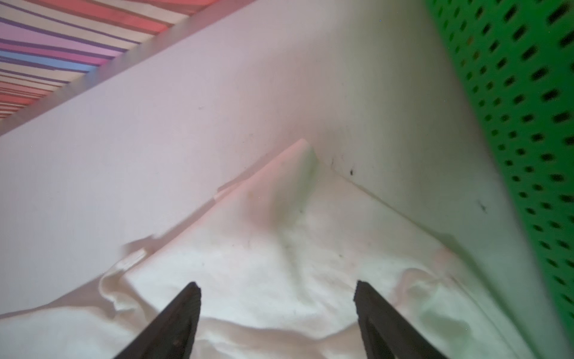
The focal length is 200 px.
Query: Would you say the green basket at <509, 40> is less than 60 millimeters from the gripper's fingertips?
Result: no
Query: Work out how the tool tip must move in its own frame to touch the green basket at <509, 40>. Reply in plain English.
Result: It's 85 millimeters right, 97 millimeters up and 23 millimeters forward in the gripper's frame.
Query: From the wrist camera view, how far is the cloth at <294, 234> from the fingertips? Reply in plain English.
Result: It's 46 millimeters.
